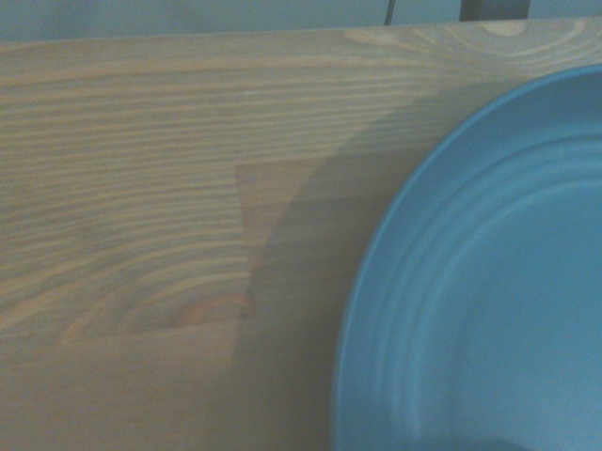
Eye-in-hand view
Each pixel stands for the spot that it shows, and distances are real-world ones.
(1) What distance separates pixel <569, 343> from pixel <130, 119>? Use a full sentence.
Solution: Between pixel <569, 343> and pixel <130, 119>, the distance is 5.6 in.
(2) What is the depth value of pixel <49, 172>? Use a full sentence.
Solution: Pixel <49, 172> sits 6.1 in from the camera.
(3) How much is the distance from pixel <69, 164> to pixel <203, 51>? Use a full sentence.
Solution: Between pixel <69, 164> and pixel <203, 51>, the distance is 2.0 in.
(4) What's the distance to pixel <569, 343> from the camera position? Use a full sentence.
Solution: The estimated depth of pixel <569, 343> from the camera is 6.5 in.
(5) How far is pixel <130, 119> from me, looking through this camera? Use a full sentence.
Solution: In this image, the depth of pixel <130, 119> is roughly 6.4 in.
(6) How far into the scene is pixel <69, 164>, counting from the camera? Use a full sentence.
Solution: The photo places pixel <69, 164> at a depth of 6.2 in.
(7) Find the depth of pixel <460, 371>. Use a full sentence.
Solution: In this image, the depth of pixel <460, 371> is roughly 6.2 in.
